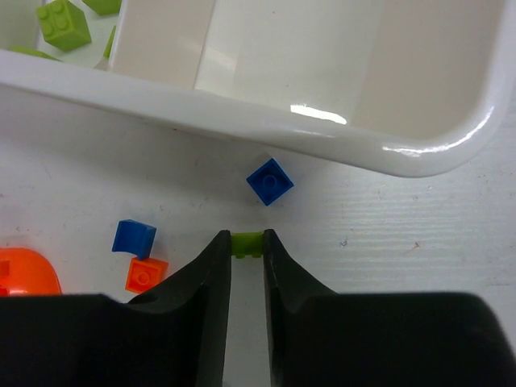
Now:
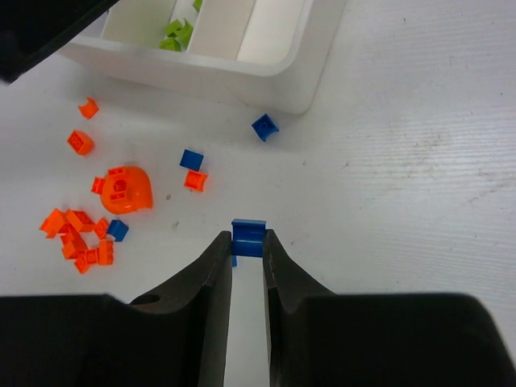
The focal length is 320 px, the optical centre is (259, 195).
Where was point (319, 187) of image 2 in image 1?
[371, 282]
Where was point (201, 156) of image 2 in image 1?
[151, 230]
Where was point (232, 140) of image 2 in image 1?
[208, 201]
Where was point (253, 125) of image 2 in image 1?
[249, 179]
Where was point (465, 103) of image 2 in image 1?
out of view
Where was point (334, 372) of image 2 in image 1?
on the gripper
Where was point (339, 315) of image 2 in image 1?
on the gripper
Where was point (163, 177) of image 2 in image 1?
[81, 266]
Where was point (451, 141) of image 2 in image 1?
out of view
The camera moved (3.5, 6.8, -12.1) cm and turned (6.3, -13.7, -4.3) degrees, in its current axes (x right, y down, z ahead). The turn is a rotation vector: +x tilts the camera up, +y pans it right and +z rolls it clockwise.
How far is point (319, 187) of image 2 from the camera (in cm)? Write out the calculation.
Same point in image 1: (371, 282)
Lens distortion: small
Corrected for the turn = (371, 282) rotated by (-6.3, 13.7, 4.3) degrees = (464, 348)
Disparity in y = 348 - 187 = 161 px
Pixels from centre = 348 - 195 = 153 px
Depth = (focal length × move down - pixels from centre × move ahead) / disparity = (320 × 6.8 - 153 × (-12.1)) / 161 = (2176 - (-1851.3)) / 161 = 4027.3 / 161 = 25.0 cm
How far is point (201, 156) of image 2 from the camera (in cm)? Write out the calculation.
Same point in image 1: (151, 230)
Lens distortion: small
Corrected for the turn = (151, 230) rotated by (-6.3, 13.7, 4.3) degrees = (227, 258)
Disparity in y = 258 - 156 = 102 px
Pixels from centre = 258 - 195 = 63 px
Depth = (focal length × move down - pixels from centre × move ahead) / disparity = (320 × 6.8 - 63 × (-12.1)) / 102 = (2176 - (-762.3)) / 102 = 2938.3 / 102 = 28.8 cm
